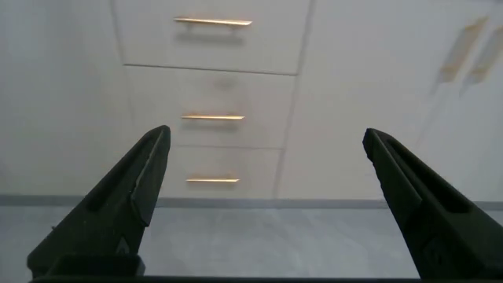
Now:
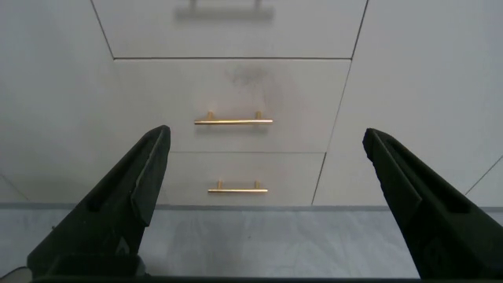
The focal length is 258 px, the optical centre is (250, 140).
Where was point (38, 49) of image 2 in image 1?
[70, 53]
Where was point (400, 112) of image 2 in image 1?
[333, 117]
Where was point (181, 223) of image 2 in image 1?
[160, 215]
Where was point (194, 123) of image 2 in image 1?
[181, 117]
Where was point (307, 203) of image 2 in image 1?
[269, 196]
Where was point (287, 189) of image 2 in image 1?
[252, 182]
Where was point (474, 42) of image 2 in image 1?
[373, 69]
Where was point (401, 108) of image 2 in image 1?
[333, 114]
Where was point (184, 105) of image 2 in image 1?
[175, 104]
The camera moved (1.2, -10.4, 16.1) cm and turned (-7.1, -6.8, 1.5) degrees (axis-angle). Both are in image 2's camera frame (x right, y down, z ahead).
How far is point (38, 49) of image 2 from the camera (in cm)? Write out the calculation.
Same point in image 1: (70, 53)
Lens distortion: small
Corrected for the turn = (70, 53) rotated by (7.1, 6.8, -1.5) degrees = (103, 28)
Disparity in x = 103 - 38 = 65 px
Pixels from centre = 103 - 250 = -147 px
Depth = (focal length × move right - pixels from centre × move ahead) / disparity = (258 × 1.2 - (-147) × 16.1) / 65 = (309.6 - (-2366.7)) / 65 = 2676.3 / 65 = 41.2 cm
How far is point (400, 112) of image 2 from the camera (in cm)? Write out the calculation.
Same point in image 1: (333, 117)
Lens distortion: small
Corrected for the turn = (333, 117) rotated by (7.1, 6.8, -1.5) degrees = (369, 80)
Disparity in y = 80 - 112 = -32 px
Pixels from centre = 80 - 140 = -60 px
Depth = (focal length × move down - pixels from centre × move ahead) / disparity = (258 × (-10.4) - (-60) × 16.1) / (-32) = (-2683.2 - (-966)) / (-32) = -1717.2 / (-32) = 53.7 cm
